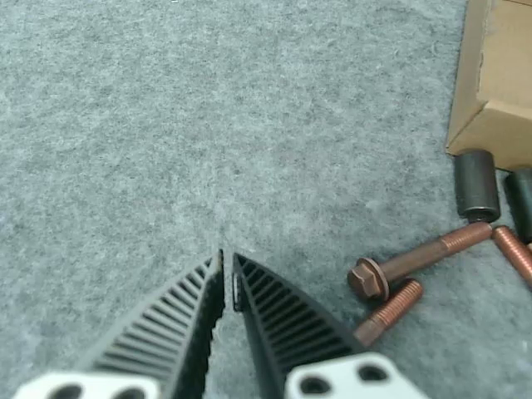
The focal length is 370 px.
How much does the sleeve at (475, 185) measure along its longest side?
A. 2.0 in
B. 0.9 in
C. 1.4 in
C

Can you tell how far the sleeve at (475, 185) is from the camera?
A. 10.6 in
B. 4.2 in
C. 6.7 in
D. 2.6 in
C

